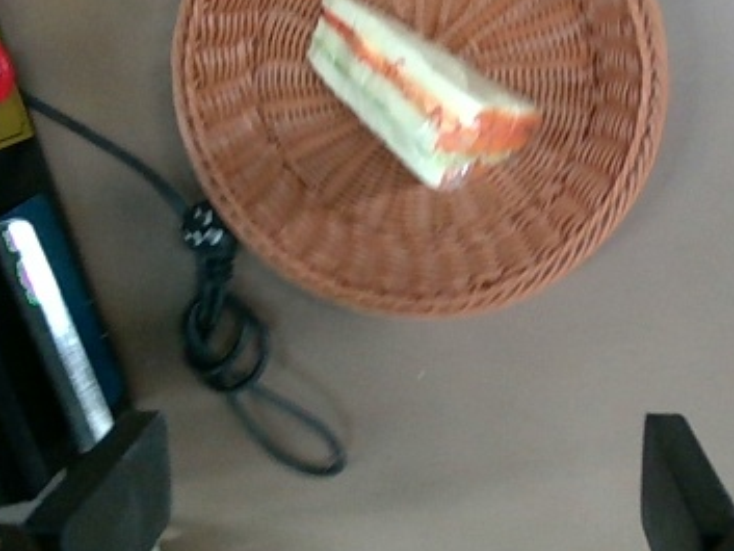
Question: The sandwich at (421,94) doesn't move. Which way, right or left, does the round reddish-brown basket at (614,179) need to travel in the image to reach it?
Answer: left

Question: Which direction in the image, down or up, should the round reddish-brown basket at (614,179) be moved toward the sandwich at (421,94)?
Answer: up

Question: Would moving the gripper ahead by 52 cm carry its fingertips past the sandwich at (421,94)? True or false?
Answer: true

